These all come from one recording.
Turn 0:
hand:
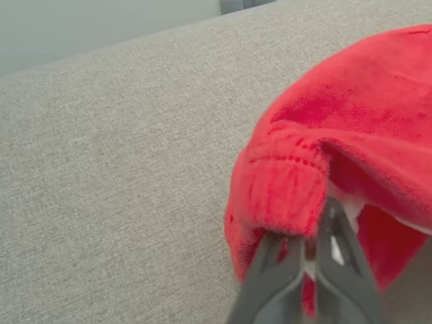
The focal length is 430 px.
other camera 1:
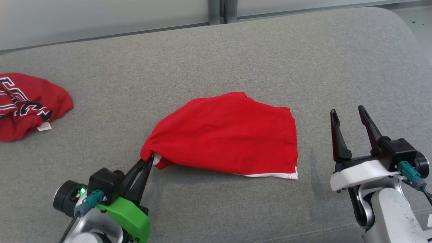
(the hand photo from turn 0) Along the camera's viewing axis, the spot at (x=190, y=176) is 26.3cm out.
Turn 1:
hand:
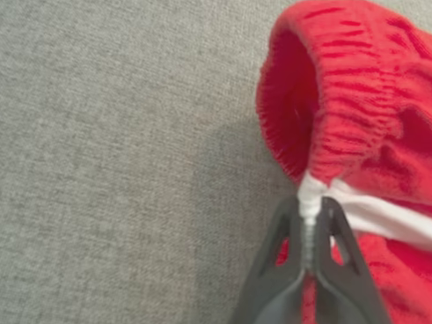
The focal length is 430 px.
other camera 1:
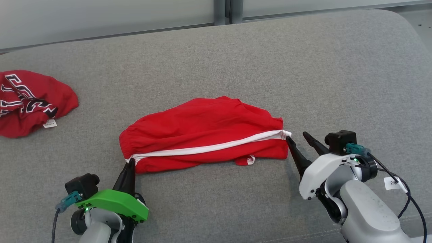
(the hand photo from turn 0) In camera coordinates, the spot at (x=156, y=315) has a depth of 20.8cm.
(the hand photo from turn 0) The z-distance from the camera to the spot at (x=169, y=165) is 27.2cm.
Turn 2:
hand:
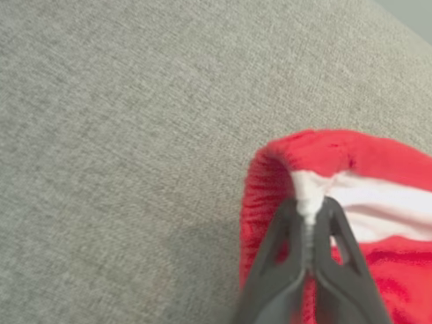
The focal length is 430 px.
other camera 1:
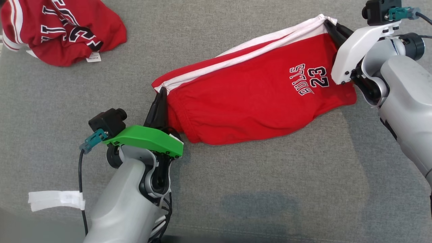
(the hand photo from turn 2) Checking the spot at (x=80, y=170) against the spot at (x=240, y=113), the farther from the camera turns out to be the spot at (x=240, y=113).
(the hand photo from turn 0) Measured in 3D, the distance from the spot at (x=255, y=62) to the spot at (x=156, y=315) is 21.0cm.
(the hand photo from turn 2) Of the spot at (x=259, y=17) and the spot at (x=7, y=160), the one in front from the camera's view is the spot at (x=7, y=160).
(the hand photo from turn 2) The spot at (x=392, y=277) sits 14.2cm from the camera.
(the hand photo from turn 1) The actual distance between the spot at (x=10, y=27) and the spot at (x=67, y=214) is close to 6.7cm.
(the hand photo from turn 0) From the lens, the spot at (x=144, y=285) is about 22.0cm away.
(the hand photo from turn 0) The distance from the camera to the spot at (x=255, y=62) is 34.2cm.
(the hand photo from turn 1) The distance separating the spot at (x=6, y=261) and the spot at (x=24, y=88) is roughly 5.4cm.
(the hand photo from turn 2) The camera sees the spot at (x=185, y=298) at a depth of 11.9cm.
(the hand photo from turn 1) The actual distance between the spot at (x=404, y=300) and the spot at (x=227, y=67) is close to 10.8cm.
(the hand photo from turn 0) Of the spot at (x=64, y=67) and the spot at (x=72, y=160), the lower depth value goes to the spot at (x=72, y=160).
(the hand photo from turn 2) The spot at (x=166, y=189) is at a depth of 13.4cm.
